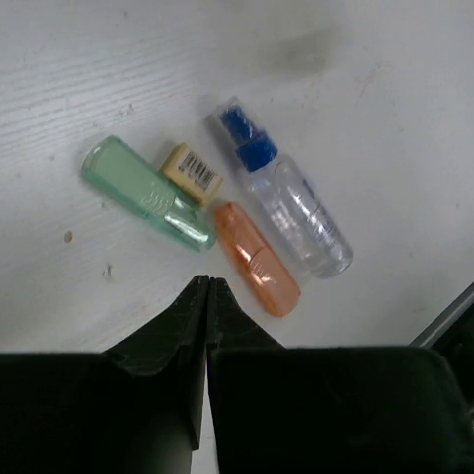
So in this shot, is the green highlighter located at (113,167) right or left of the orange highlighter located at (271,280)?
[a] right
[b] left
[b]
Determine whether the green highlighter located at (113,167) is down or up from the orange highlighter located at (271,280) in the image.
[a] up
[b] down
[a]
